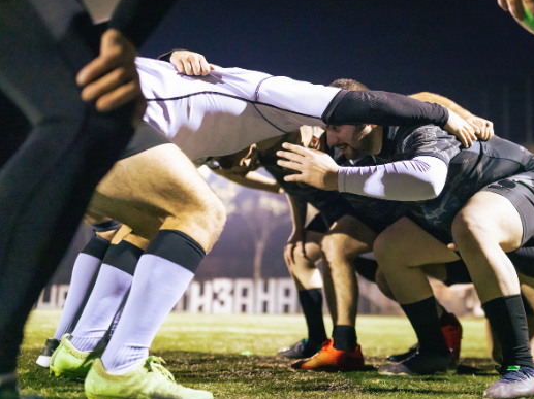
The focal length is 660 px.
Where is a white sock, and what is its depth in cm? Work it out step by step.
Position in the image: (152, 298)
Edges: (114, 373), (185, 234)
Size in pixels = √((185 - 114)² + (373 - 234)²) = 156 px
Physical size ≈ 34.3 cm
Depth = focal length · physical size / size in pixels = 660 · 34.3 / 156 = 145.1 cm
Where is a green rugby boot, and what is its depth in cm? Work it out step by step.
Position in the image: (140, 387)
Edges: (85, 381), (212, 394)
Size in pixels = √((212 - 85)² + (394 - 381)²) = 128 px
Physical size ≈ 27.6 cm
Depth = focal length · physical size / size in pixels = 660 · 27.6 / 128 = 142.3 cm
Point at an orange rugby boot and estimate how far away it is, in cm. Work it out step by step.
Position in the image: (332, 360)
Edges: (292, 363), (363, 358)
Size in pixels = √((363 - 292)² + (363 - 358)²) = 71 px
Physical size ≈ 24.9 cm
Depth = focal length · physical size / size in pixels = 660 · 24.9 / 71 = 231.5 cm
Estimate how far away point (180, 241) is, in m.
1.453
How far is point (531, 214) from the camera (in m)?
2.068
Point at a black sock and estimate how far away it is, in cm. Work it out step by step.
Position in the image: (510, 330)
Edges: (500, 297), (522, 365)
Size in pixels = √((522 - 500)² + (365 - 297)²) = 71 px
Physical size ≈ 20.0 cm
Depth = focal length · physical size / size in pixels = 660 · 20.0 / 71 = 185.9 cm
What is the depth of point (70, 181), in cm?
118.9
